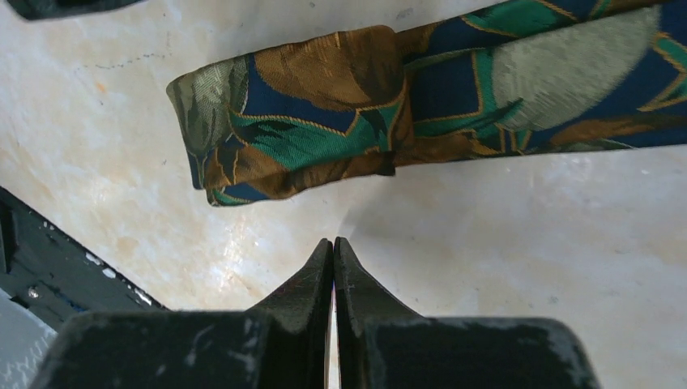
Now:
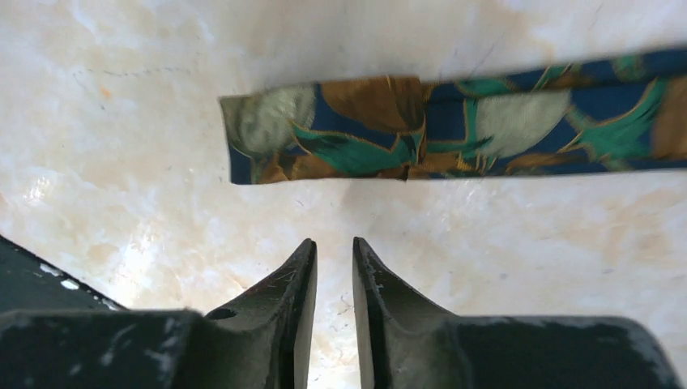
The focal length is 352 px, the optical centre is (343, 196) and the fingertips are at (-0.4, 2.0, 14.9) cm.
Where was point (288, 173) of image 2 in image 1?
[230, 173]
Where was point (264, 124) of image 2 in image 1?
[203, 112]
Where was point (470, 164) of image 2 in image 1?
[491, 144]
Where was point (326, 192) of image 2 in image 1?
[316, 189]
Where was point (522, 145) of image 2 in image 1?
[573, 108]
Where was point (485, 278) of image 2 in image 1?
[527, 300]
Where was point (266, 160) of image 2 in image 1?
[207, 158]
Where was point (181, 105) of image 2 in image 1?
[163, 94]
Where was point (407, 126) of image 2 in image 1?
[369, 98]
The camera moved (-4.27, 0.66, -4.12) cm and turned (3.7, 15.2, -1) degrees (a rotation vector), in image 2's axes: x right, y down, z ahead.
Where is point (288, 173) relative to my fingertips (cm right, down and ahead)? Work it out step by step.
In image 1: (230, 173)
Lens distortion: small
With the camera's turn undone = (230, 173) rotated by (-3.7, -15.2, 1) degrees = (115, 191)
Disparity in x = 115 - 288 = -173 px
Pixels from centre = 115 - 343 = -228 px
Depth = (focal length * move right - pixels from centre * move ahead) / disparity = (352 * (-4.27) - (-228) * (-4.12)) / (-173) = (-1503.04 - 939.36) / (-173) = -2442.4 / (-173) = 14.1 cm
Right of the camera = (x - centre x) * depth / focal length = (288 - 343) * 14.1 / 352 = -2.2 cm
Down from the camera = (y - centre y) * depth / focal length = (173 - 196) * 14.1 / 352 = -0.9 cm
From the fingertips = (right, down, depth) - fingertips = (-2.2, -0.9, 14.1) - (-0.4, 2.0, 14.9) = (-1.8, -2.9, -0.8) cm
Between the fingers? no
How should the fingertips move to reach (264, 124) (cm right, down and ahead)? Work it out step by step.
In image 1: (203, 112)
Lens distortion: small
With the camera's turn undone = (203, 112) rotated by (-3.7, -15.2, 1) degrees = (84, 121)
Disparity in x = 84 - 264 = -180 px
Pixels from centre = 84 - 343 = -259 px
Depth = (focal length * move right - pixels from centre * move ahead) / disparity = (352 * (-4.27) - (-259) * (-4.12)) / (-180) = (-1503.04 - 1067.08) / (-180) = -2570.12 / (-180) = 14.3 cm
Right of the camera = (x - centre x) * depth / focal length = (264 - 343) * 14.3 / 352 = -3.2 cm
Down from the camera = (y - centre y) * depth / focal length = (124 - 196) * 14.3 / 352 = -2.9 cm
From the fingertips = (right, down, depth) - fingertips = (-3.2, -2.9, 14.3) - (-0.4, 2.0, 14.9) = (-2.8, -4.9, -0.6) cm
Between the fingers? no
